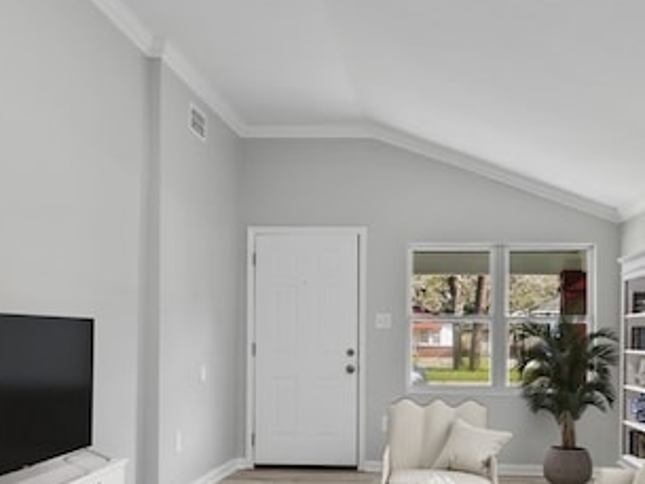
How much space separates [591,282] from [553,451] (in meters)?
1.57

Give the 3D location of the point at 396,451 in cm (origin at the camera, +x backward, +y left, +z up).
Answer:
(-468, -48, -134)

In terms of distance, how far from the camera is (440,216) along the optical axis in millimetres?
6617

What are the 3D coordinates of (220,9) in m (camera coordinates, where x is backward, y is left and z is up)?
(-4.56, 0.58, 1.35)

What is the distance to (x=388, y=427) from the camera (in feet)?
15.6

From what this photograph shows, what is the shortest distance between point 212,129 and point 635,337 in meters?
3.60

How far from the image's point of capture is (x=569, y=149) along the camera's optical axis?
5090 mm

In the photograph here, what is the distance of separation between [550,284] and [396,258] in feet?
4.56

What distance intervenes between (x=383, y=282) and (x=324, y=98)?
5.51ft

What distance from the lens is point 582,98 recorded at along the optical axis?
13.5 ft

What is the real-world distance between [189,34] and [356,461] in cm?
374

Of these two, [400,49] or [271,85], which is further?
[271,85]

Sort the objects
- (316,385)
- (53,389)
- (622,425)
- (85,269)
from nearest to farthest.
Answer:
(53,389), (85,269), (622,425), (316,385)

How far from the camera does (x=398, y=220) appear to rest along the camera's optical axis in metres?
6.66

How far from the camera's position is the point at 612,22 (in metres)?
3.21

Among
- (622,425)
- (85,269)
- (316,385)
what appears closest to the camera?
(85,269)

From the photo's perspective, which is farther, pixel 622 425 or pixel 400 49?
pixel 622 425

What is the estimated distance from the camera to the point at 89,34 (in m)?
4.31

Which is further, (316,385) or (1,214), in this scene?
(316,385)

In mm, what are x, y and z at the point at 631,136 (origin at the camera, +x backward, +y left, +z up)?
(-4430, -1870, 639)

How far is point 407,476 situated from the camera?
4350 millimetres

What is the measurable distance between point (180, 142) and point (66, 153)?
1445 millimetres

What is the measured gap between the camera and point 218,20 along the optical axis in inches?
185
